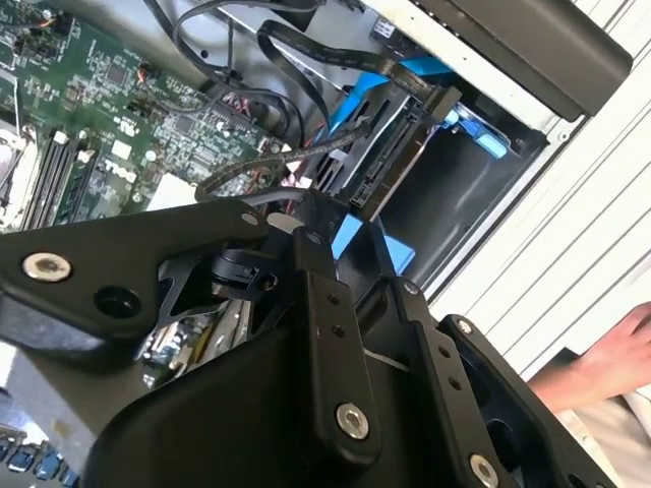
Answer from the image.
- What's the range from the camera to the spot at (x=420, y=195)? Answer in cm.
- About 29.3 cm
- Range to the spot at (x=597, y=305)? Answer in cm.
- About 43.8 cm
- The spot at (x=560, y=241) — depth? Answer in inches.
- About 15.7 in
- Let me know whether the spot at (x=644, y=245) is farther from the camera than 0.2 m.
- Yes
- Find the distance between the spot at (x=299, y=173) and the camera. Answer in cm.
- About 28.8 cm
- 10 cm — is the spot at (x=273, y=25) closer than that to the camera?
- No
